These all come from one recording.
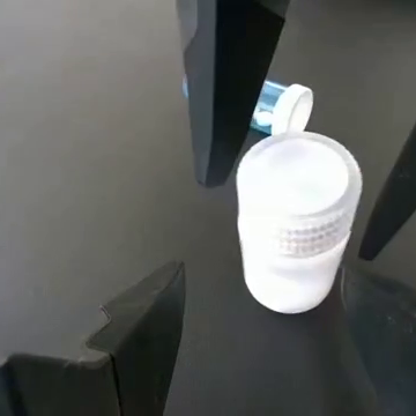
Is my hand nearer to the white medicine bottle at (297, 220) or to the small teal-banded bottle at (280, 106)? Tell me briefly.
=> the white medicine bottle
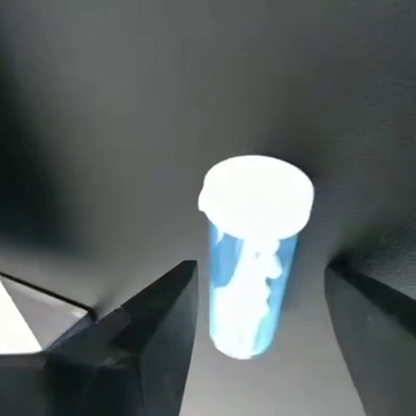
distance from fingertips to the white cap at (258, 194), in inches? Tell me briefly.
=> Around 1.2 in, I'd say.
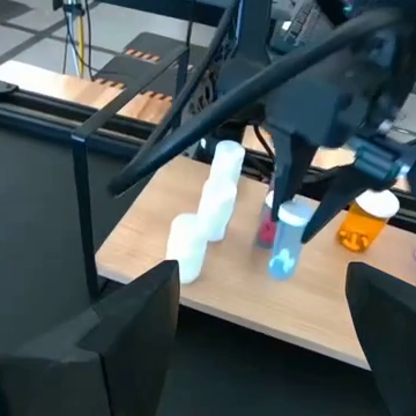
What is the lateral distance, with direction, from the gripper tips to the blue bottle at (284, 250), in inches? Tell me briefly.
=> Just about 1.2 in to the right.
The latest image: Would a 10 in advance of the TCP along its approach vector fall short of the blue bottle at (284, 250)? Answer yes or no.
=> No.
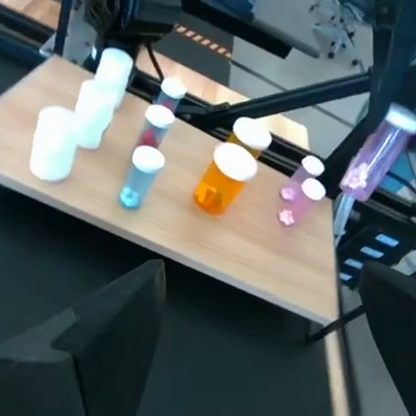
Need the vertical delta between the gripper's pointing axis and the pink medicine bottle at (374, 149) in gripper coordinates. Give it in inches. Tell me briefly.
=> Offset is 0.4 in up.
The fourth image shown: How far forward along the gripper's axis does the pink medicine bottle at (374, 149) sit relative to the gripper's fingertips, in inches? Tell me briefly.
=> Approximately 5.8 in.
